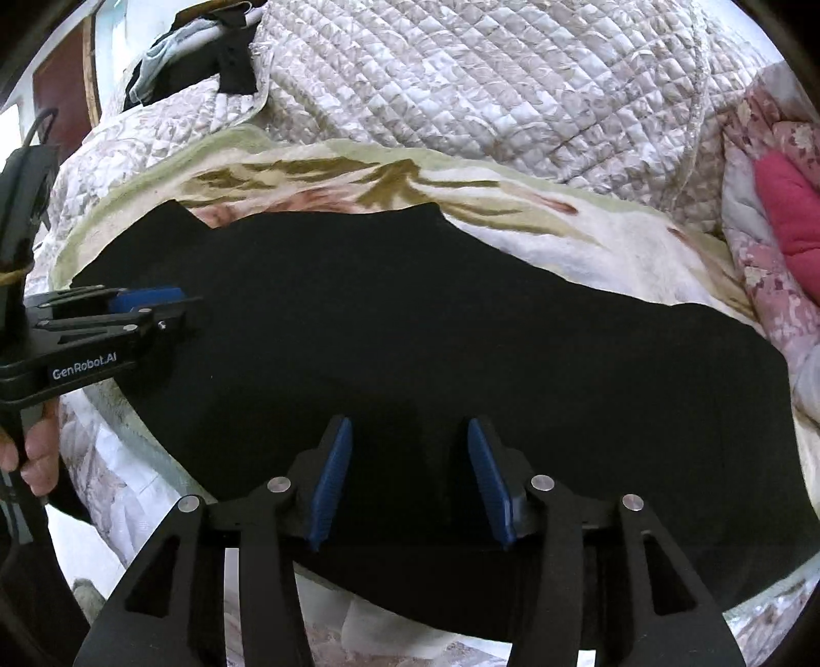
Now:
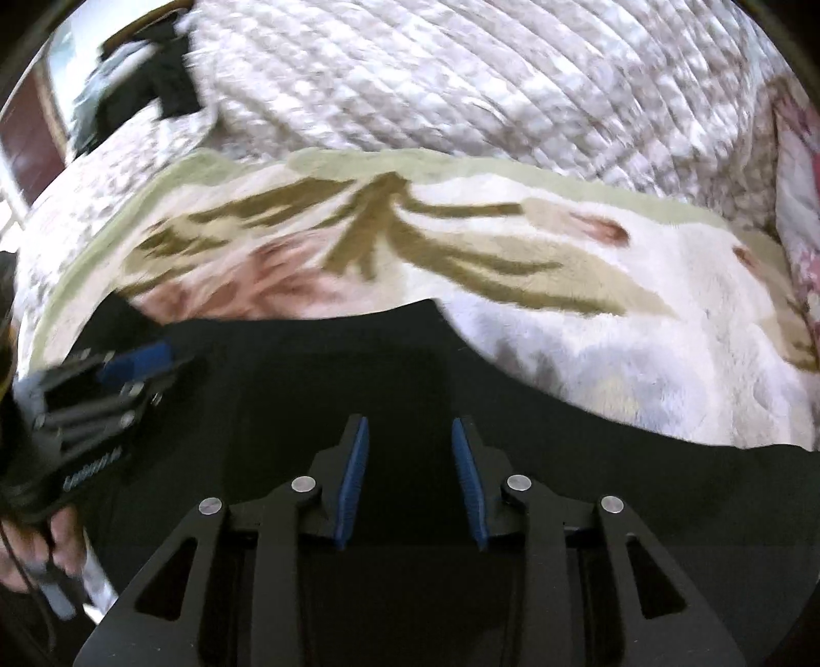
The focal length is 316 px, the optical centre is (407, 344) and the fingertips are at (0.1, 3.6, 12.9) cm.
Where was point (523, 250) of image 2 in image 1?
[495, 204]
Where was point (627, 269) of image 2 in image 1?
[571, 223]
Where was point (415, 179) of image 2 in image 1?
[424, 167]
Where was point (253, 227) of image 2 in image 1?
[296, 180]
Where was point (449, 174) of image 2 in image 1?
[449, 166]
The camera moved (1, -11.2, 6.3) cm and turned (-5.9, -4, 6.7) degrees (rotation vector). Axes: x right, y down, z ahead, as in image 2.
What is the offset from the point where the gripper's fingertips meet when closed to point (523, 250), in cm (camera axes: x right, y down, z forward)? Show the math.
Match in image 1: (495, 204)
Lens distortion: too large to triangulate
Depth ≈ 19.1 cm
Right of the camera ≈ 7.6 cm
Down from the camera ≈ -6.1 cm
Offset = (right, down, depth) − fingertips = (7.6, -6.1, 19.1) − (0.1, 3.6, 12.9) = (7.5, -9.7, 6.2) cm
Between the fingers? no
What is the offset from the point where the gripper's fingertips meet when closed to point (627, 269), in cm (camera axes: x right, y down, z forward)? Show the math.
Match in image 1: (571, 223)
Lens distortion: too large to triangulate
Depth ≈ 17.3 cm
Right of the camera ≈ 15.0 cm
Down from the camera ≈ -5.1 cm
Offset = (right, down, depth) − fingertips = (15.0, -5.1, 17.3) − (0.1, 3.6, 12.9) = (14.9, -8.7, 4.4) cm
Between the fingers? no
